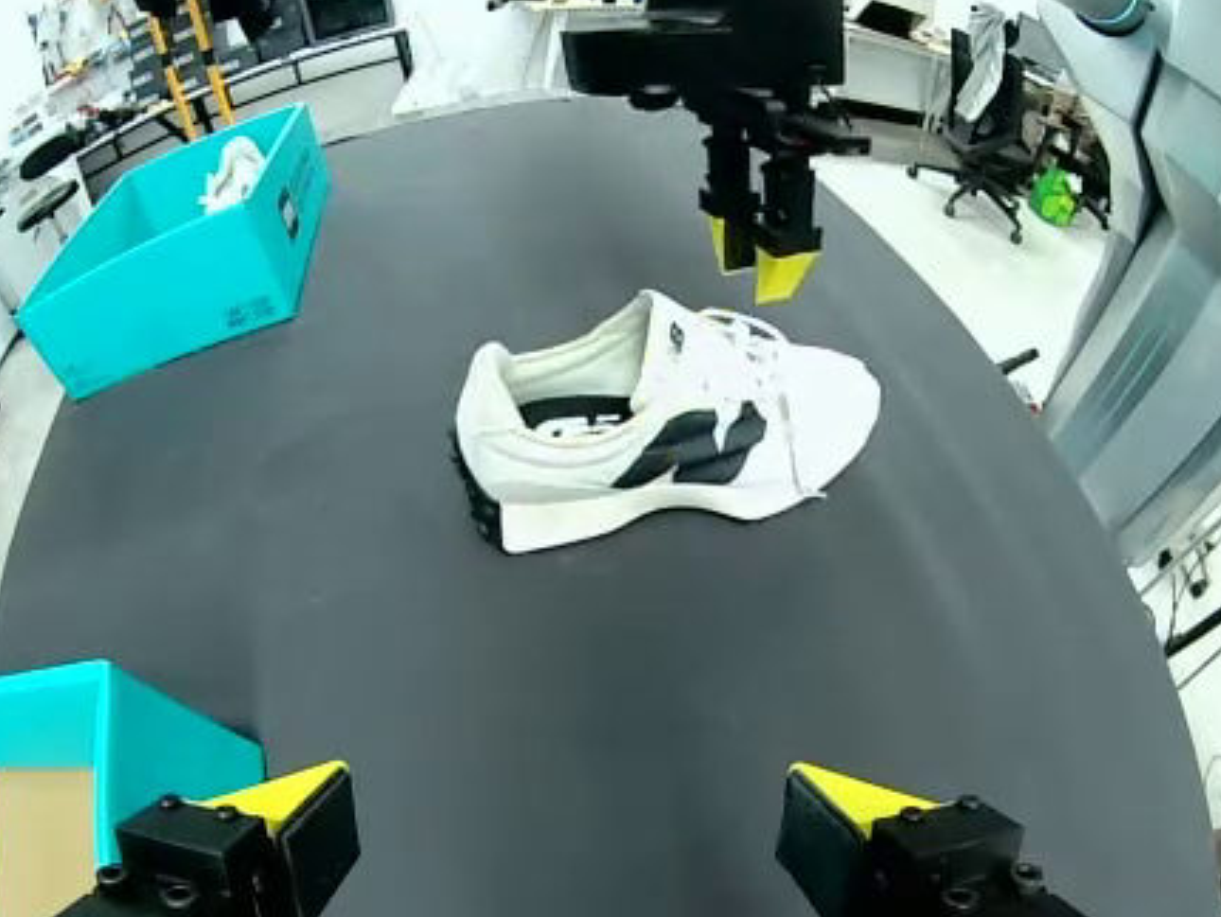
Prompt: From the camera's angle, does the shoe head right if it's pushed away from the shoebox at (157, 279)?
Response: yes

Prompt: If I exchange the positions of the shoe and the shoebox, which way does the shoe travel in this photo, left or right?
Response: left

